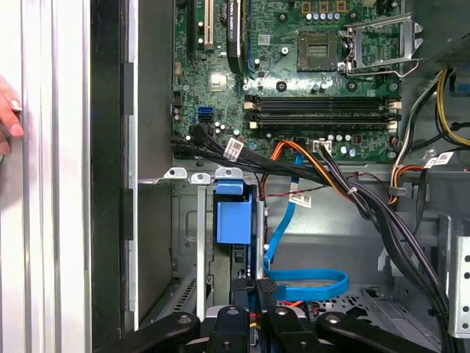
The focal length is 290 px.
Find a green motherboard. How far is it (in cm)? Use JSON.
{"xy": [291, 81], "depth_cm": 31.8}
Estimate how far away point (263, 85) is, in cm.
32.1
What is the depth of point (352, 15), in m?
0.31
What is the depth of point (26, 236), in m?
0.37
